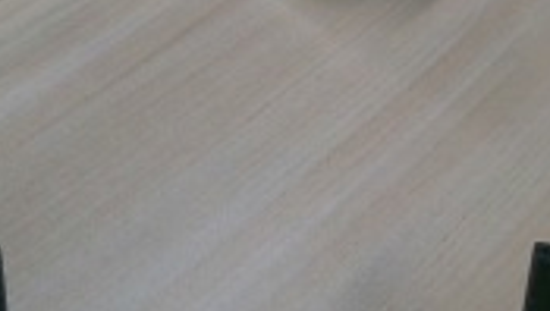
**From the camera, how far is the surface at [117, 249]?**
Maybe 12.8 cm.

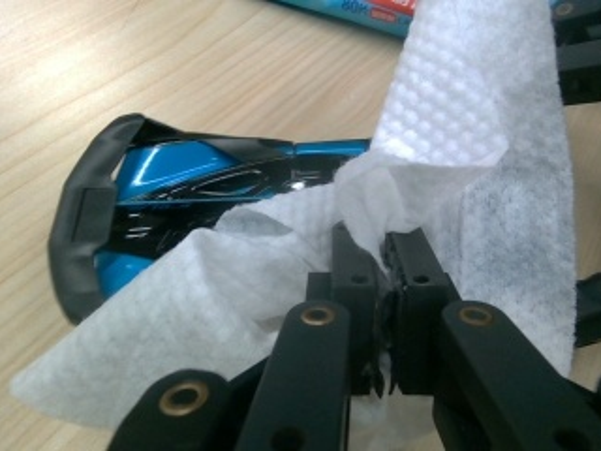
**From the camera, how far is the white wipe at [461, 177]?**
Maybe 9.0 cm.

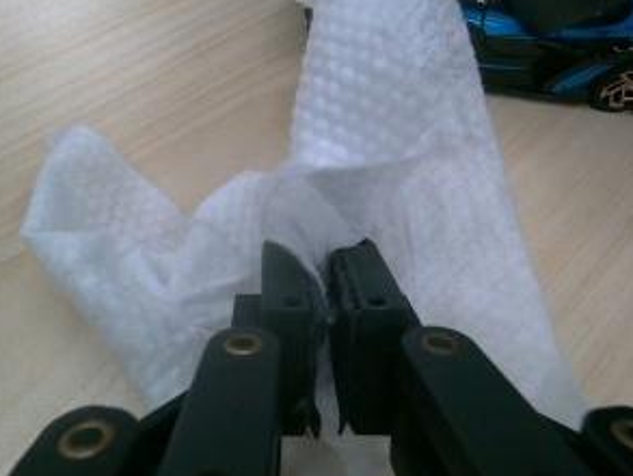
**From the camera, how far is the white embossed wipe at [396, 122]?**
Maybe 10.0 cm.

